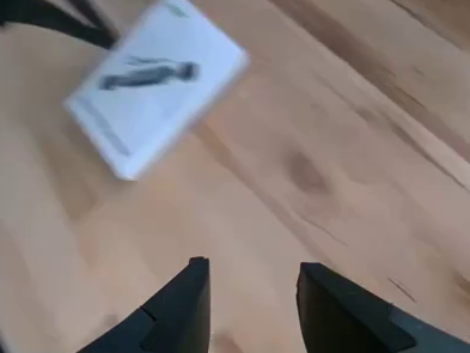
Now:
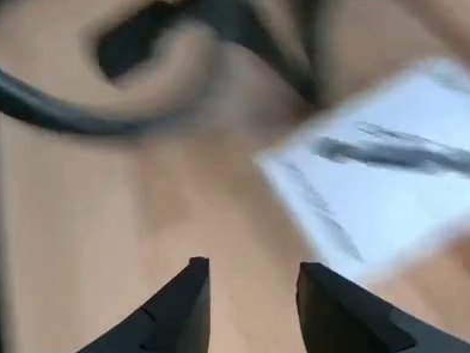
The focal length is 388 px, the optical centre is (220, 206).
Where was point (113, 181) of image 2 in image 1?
[30, 179]
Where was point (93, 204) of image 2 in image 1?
[21, 203]
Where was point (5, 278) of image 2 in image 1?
out of view
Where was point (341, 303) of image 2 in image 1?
on the gripper
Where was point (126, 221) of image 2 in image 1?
[50, 210]
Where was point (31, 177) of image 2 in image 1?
out of view
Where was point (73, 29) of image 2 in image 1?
out of view
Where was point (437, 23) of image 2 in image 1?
out of view
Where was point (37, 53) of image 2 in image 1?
out of view
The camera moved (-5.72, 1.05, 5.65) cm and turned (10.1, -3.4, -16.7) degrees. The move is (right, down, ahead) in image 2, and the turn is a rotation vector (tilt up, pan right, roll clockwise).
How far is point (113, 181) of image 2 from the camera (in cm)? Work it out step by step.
Same point in image 1: (30, 179)
Lens distortion: small
Corrected for the turn = (30, 179) rotated by (-10.1, 3.4, 16.7) degrees = (64, 198)
Disparity in x = 64 - 113 = -49 px
Pixels from centre = 64 - 220 = -156 px
Depth = (focal length × move right - pixels from centre × move ahead) / disparity = (388 × (-5.72) - (-156) × 5.65) / (-49) = (-2219.36 - (-881.4)) / (-49) = -1337.96 / (-49) = 27.3 cm
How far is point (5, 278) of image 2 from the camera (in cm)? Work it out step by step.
Same point in image 1: out of view, so can't triangulate
Estimated depth ≈ 26.2 cm
